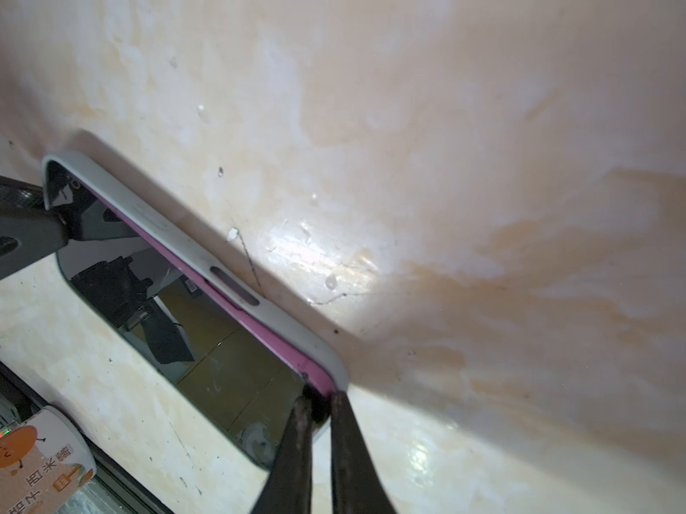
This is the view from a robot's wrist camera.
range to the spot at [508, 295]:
3 inches
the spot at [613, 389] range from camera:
3 inches
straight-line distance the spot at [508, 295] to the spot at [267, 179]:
3 inches
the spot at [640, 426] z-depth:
3 inches
